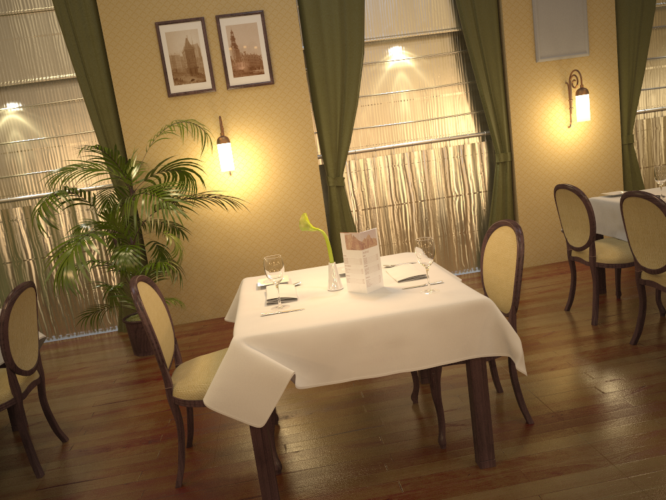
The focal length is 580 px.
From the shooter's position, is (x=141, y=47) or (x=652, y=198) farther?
(x=141, y=47)

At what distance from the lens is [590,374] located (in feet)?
10.4

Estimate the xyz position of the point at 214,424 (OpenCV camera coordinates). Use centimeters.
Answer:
(-66, 96, 319)

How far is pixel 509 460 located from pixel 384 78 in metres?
3.87

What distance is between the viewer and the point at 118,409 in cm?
357

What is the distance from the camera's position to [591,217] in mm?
3727

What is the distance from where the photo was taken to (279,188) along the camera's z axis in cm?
522

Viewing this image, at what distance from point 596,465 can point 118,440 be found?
2.40 meters

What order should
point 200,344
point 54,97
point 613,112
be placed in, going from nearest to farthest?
point 200,344 < point 54,97 < point 613,112

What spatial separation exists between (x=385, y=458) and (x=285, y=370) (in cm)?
84

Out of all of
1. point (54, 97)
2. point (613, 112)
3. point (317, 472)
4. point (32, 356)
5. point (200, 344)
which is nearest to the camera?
point (317, 472)

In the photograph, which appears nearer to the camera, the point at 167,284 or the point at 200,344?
the point at 200,344

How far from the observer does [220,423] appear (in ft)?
10.5

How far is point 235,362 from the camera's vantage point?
215cm

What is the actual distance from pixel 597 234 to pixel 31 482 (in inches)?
160

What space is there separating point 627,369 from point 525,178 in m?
2.69

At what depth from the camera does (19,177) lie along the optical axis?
5160mm

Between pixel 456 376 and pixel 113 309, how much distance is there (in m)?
3.03

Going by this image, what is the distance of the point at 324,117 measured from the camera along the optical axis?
519 cm

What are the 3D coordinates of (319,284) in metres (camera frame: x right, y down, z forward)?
(-0.07, 0.17, 2.85)

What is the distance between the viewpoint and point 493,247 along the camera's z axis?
2.87 metres

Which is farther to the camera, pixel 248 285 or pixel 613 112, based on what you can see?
pixel 613 112

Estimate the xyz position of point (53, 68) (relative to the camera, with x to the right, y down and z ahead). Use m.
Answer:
(-2.40, -1.56, 4.96)
